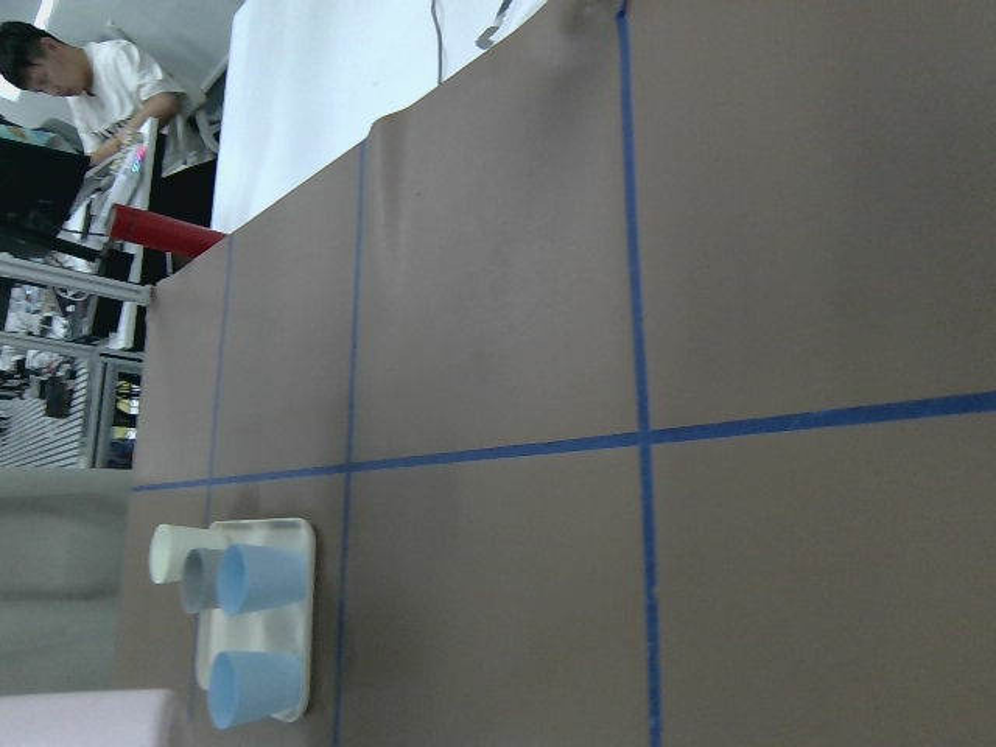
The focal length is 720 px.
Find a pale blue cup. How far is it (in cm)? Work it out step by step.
Pixel: (254, 685)
Endpoints: (209, 690), (301, 690)
Apparent size = 301 - 209 = 92 px
Actual size ≈ 9.9 cm
Depth = focal length × actual size / apparent size = 720 × 9.9 / 92 = 77.5 cm
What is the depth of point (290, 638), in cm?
82.8
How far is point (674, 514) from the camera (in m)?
0.475
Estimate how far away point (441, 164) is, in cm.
74.1
